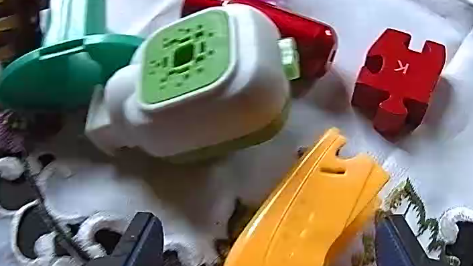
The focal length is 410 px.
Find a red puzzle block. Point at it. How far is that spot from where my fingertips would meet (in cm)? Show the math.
Where the fingertips would meet: pixel (266, 217), depth ≈ 13.1 cm
Red puzzle block: pixel (398, 78), depth ≈ 16.3 cm
Ahead = object depth − fingertip depth = 16.3 − 13.1 = 3.2 cm
Right of the fingertips ≈ 5.4 cm
Down from the fingertips ≈ -4.8 cm
Distance = √(ahead² + right² + down²) = √(3.2² + 5.4² + (-4.8)²) = 7.9 cm
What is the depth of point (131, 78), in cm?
14.2
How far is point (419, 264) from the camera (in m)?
0.09
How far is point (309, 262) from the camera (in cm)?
11.1
